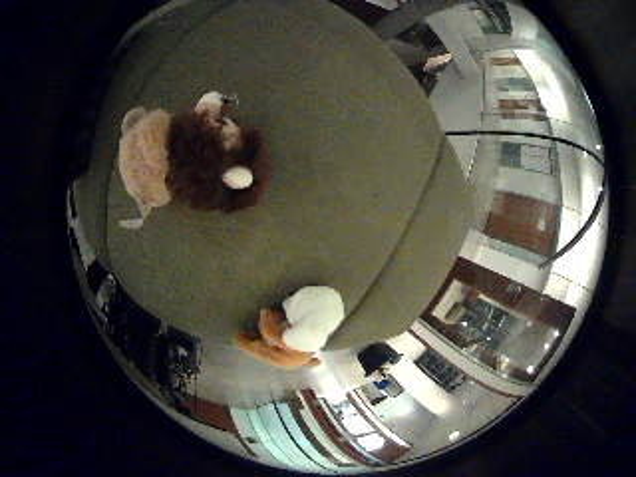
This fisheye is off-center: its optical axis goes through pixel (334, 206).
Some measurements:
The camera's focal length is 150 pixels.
The scene depth at the point at (384, 205) is 11 inches.
The scene depth at the point at (456, 171) is 16 inches.
The scene depth at the point at (452, 90) is 103 inches.
The scene depth at the point at (440, 221) is 16 inches.
The scene depth at the point at (219, 144) is 3 inches.
The scene depth at the point at (348, 211) is 9 inches.
The point at (410, 205) sits 12 inches from the camera.
